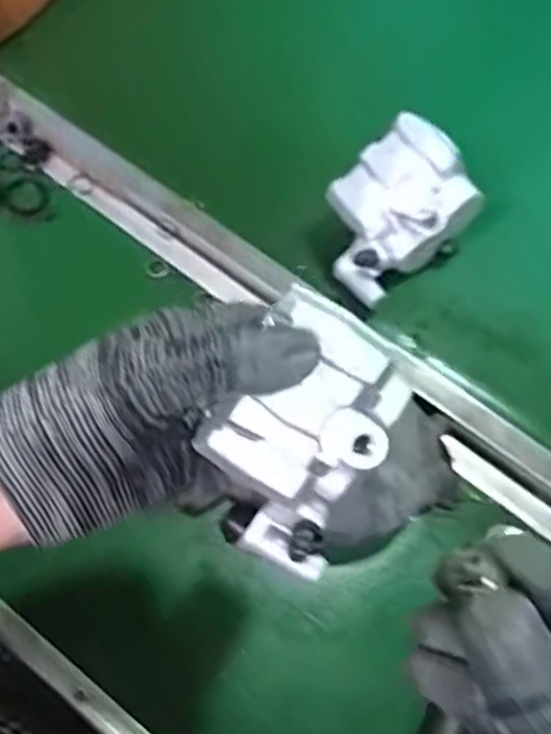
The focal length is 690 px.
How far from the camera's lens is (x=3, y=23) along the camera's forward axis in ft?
1.861

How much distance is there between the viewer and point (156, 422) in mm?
233

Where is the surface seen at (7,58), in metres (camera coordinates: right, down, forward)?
(-0.211, -0.231, 0.576)

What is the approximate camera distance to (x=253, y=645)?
1.269 feet

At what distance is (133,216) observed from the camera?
524mm

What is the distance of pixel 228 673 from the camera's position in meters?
0.376

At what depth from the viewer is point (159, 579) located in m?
0.395

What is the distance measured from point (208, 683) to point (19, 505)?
0.667ft

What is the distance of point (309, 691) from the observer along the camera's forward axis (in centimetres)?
37.6

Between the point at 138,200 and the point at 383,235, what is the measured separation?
176 millimetres

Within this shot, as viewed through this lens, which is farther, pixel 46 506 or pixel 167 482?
pixel 167 482

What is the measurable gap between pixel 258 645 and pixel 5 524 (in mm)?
202

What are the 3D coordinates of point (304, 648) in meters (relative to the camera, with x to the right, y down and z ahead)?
(0.018, 0.167, 0.389)

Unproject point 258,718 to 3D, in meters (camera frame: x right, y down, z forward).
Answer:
(-0.008, 0.202, 0.365)

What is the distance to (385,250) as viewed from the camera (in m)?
0.485

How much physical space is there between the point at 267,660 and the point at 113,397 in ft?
0.761

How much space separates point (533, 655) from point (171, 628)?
243 mm

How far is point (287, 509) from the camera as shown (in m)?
0.273
